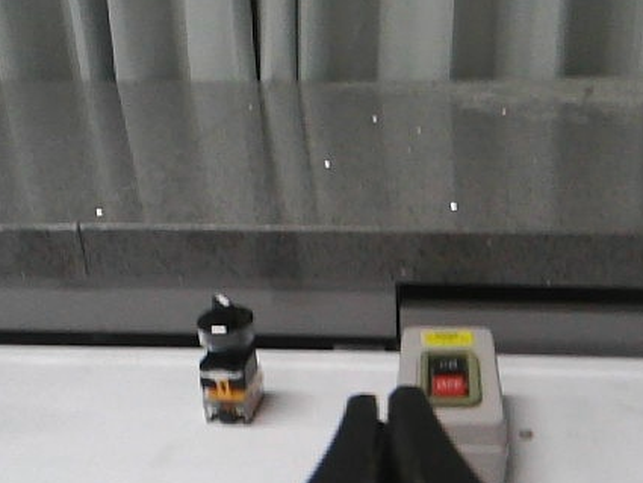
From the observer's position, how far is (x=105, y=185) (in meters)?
0.631

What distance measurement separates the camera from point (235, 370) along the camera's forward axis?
1.497 ft

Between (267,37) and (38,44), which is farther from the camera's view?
(38,44)

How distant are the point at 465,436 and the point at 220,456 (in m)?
0.150

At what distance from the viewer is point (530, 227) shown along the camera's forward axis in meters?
0.489

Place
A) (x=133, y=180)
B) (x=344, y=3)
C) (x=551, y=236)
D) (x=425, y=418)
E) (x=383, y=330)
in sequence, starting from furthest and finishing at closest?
(x=344, y=3) > (x=133, y=180) > (x=383, y=330) > (x=551, y=236) > (x=425, y=418)

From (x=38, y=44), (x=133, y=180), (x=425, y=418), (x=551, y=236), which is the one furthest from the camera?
(x=38, y=44)

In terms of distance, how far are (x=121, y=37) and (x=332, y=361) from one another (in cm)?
78.3

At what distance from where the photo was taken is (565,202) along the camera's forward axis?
1.760 ft

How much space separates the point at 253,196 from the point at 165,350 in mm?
134

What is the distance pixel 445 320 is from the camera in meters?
0.534

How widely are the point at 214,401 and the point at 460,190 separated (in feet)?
0.819

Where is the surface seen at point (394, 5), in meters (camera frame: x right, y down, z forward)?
(0.108, -0.351, 1.106)

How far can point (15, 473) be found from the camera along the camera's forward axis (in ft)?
1.447

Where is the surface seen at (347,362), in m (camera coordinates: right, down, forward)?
(0.018, 0.086, 0.531)

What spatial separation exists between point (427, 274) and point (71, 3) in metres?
0.861

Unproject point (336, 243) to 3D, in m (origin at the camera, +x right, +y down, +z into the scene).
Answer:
(0.010, 0.001, 0.509)

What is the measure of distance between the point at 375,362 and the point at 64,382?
215 millimetres

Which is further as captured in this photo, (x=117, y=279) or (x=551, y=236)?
(x=117, y=279)

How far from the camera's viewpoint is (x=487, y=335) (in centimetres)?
44.9

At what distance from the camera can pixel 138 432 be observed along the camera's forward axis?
1.541ft

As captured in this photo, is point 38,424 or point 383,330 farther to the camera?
point 383,330

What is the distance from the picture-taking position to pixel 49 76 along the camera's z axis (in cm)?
122.9
